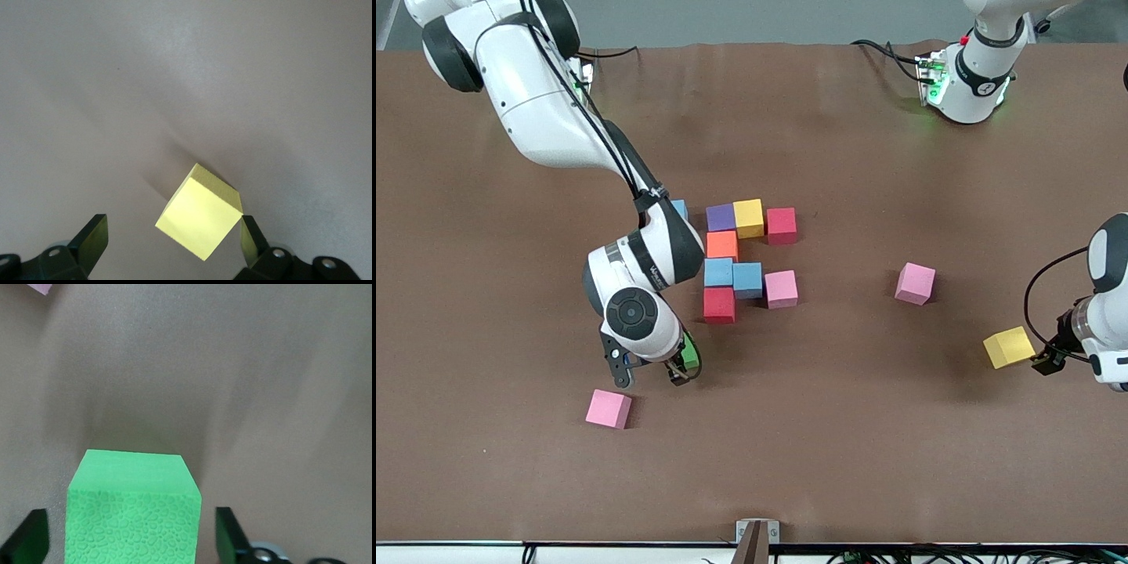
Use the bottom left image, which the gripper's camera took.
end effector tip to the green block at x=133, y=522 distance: 27 mm
